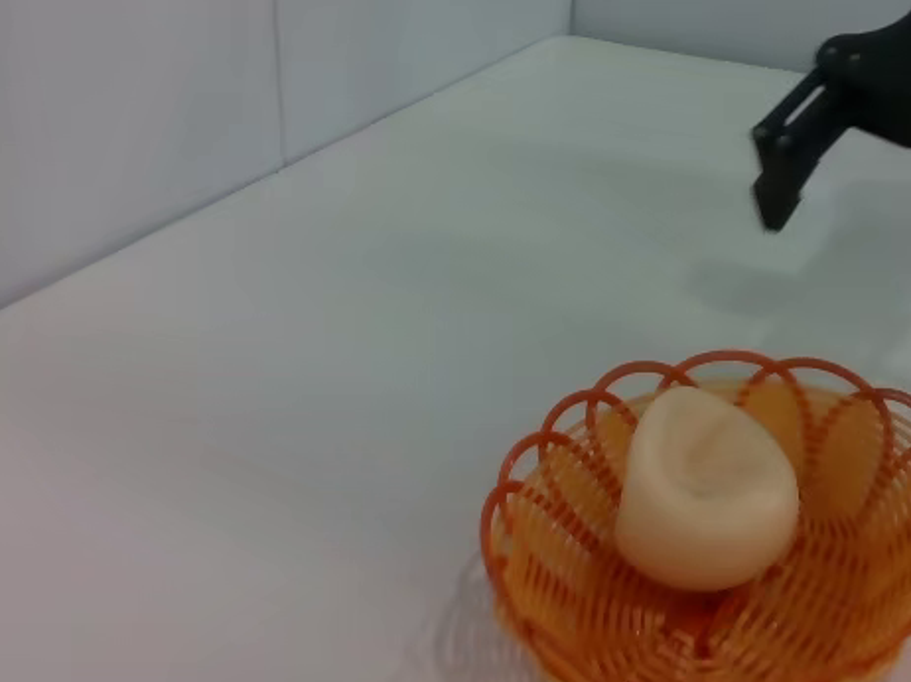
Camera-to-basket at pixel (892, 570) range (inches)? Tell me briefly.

Somewhere near 13.6 in.

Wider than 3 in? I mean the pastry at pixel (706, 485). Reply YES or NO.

NO

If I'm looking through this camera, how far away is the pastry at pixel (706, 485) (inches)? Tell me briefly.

Looks like 13.6 in.

